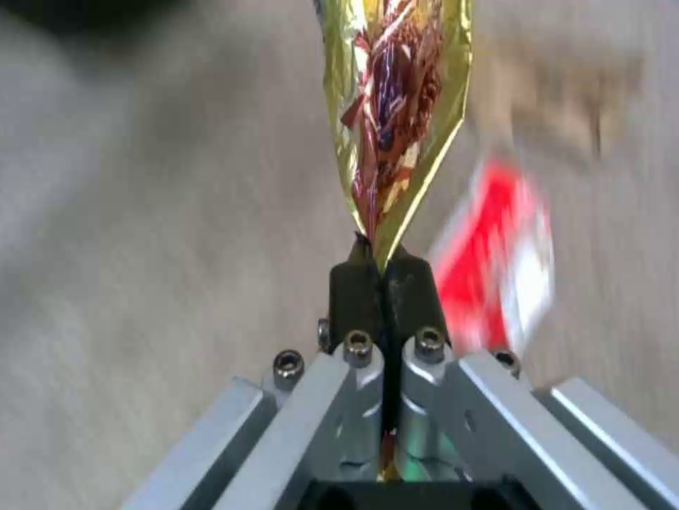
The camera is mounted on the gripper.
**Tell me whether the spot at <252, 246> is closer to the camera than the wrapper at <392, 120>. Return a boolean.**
false

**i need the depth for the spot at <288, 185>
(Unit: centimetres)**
36.7 cm, roughly.

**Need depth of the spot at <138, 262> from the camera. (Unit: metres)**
I'd say 0.339 m.

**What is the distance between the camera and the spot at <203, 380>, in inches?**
Roughly 11.6 in.

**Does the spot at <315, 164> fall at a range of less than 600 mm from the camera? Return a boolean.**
true

